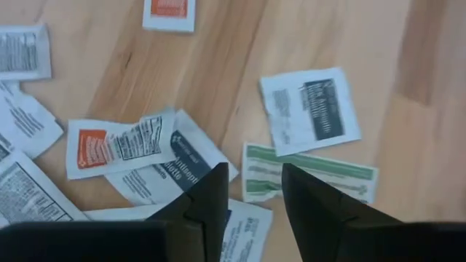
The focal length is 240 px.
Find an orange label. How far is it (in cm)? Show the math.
Location: (91, 159)
Endpoints: (92, 129), (92, 167)
Size in the image = 167 - 129 = 38 px
Real size ≈ 2.0 cm
Distance = focal length * real size / size in the image = 240 * 2.0 / 38 = 12.6 cm
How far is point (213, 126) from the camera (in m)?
0.140
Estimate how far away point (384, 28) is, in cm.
16.2
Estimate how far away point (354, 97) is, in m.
0.154
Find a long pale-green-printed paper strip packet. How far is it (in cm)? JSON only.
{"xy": [352, 177], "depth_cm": 14.8}
